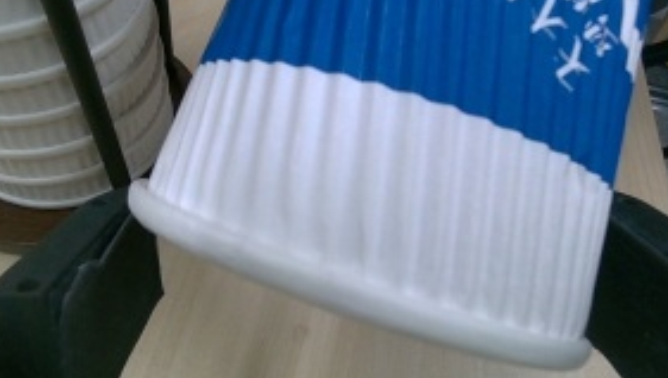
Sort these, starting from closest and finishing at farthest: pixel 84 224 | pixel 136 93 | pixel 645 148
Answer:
pixel 84 224
pixel 136 93
pixel 645 148

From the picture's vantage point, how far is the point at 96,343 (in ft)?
0.224

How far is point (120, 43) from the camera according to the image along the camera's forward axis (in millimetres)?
140

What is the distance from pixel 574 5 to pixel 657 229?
3.1 centimetres

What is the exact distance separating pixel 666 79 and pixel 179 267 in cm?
133.6

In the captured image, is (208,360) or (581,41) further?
(208,360)

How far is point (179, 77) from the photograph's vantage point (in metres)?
0.217

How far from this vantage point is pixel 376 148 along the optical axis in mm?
60

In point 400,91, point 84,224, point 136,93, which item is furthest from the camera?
point 136,93

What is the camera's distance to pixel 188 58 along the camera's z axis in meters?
0.240

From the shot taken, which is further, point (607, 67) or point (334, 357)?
point (334, 357)

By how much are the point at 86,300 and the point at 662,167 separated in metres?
0.269

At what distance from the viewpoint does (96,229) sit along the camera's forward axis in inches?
2.94

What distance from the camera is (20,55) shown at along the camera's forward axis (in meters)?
0.121

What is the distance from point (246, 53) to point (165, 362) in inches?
5.27

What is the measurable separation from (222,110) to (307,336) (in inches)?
5.21

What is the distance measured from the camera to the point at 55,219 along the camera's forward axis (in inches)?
6.78

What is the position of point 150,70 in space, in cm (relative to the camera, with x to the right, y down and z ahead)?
(-6.0, -3.9, 16.5)

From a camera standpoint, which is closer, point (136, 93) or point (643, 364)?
point (643, 364)

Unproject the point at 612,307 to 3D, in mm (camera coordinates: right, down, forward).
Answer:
(40, 17, 76)

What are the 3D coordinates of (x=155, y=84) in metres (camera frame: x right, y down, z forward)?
(-0.061, -0.036, 0.173)

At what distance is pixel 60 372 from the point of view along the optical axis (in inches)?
2.43

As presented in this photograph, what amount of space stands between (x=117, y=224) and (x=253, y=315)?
10.7 centimetres
